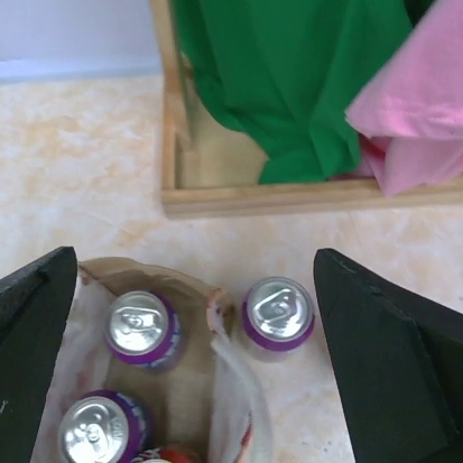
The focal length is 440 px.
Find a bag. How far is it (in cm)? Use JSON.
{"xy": [207, 404], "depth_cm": 44.6}
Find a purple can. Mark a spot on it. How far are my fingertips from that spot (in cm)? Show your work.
Where the fingertips would meet: pixel (195, 257), depth ≈ 14.9 cm
Purple can: pixel (142, 331), depth ≈ 37.1 cm
Forward = object depth - fingertip depth = 37.1 - 14.9 = 22.2 cm
Right of the fingertips ≈ -5.0 cm
Down from the fingertips ≈ 9.3 cm
Straight-line distance = √(forward² + right² + down²) = √(22.2² + (-5.0)² + 9.3²) = 24.6 cm
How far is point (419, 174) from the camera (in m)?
0.418
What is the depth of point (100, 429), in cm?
33.7
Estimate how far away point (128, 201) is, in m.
0.556
